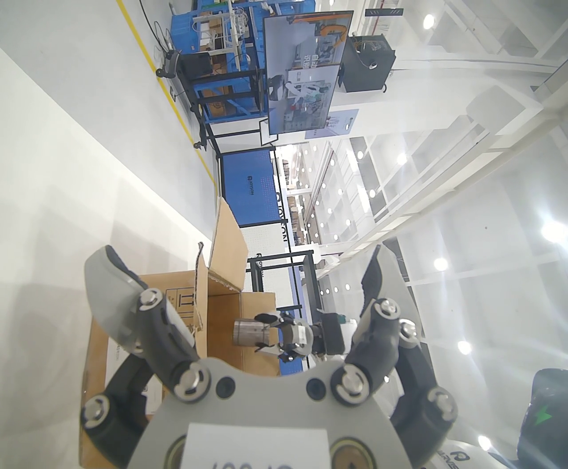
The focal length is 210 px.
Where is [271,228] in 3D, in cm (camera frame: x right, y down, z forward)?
(0.2, -15.4, 354.5)

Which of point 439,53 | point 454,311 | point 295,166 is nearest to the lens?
point 439,53

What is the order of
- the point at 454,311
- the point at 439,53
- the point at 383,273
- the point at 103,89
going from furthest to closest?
the point at 454,311 > the point at 439,53 > the point at 103,89 > the point at 383,273

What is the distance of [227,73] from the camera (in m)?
2.274

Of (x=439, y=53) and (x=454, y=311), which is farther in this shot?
(x=454, y=311)

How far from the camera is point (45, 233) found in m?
0.220

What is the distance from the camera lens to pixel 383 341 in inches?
2.69

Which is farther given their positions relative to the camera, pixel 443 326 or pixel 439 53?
pixel 443 326

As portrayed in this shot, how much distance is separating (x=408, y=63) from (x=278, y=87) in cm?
219.8

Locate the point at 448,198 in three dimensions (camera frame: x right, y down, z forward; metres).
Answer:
(3.713, -0.830, 4.308)

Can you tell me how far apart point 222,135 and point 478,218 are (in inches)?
203.15

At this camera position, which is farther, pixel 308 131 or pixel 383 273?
pixel 308 131

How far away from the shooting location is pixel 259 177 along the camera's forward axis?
3.822 m

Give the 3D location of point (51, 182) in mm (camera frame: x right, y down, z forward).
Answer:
(-260, -66, 233)

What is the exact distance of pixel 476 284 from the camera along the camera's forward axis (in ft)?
13.051

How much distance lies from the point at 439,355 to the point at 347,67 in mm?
5497

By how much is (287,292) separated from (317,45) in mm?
3032

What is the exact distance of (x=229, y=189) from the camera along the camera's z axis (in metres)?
3.767

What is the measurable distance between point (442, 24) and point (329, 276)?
587.9 cm

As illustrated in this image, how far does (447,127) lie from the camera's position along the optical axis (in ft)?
11.626

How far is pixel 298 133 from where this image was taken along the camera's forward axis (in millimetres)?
3451

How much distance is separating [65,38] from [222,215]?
4.813ft

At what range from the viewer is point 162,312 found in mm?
78
